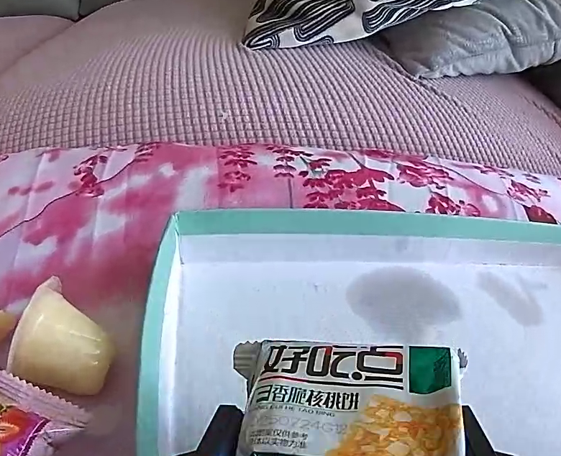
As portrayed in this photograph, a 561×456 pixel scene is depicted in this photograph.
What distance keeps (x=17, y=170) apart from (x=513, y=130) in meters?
0.433

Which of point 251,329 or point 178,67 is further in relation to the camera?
point 178,67

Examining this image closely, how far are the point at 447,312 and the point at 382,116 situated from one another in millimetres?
209

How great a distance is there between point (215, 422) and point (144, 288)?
0.114 m

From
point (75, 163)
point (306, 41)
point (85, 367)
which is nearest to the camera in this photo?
point (85, 367)

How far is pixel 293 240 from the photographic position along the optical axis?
0.216 m

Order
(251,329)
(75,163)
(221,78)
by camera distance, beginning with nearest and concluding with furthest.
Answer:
(251,329), (75,163), (221,78)

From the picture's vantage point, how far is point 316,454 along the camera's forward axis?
0.087 metres

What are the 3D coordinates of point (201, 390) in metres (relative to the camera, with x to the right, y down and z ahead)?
(-0.032, 0.063, 0.165)

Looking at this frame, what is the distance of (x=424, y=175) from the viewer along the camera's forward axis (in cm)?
29.5

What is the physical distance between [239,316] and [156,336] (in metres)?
0.048

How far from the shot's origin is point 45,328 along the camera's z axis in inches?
5.85

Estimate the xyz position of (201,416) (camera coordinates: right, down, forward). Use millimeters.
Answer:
(-32, 70, 156)

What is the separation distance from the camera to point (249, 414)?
0.099m

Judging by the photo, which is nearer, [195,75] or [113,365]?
[113,365]

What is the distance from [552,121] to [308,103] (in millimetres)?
286

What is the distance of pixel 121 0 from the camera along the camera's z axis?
74.1cm

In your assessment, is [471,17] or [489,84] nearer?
[471,17]

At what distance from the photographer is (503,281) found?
22.6 centimetres

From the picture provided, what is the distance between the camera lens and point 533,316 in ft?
0.682

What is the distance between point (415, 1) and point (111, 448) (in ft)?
1.422

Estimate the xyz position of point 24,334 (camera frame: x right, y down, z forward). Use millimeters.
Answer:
(-98, 35, 143)

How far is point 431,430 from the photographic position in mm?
91
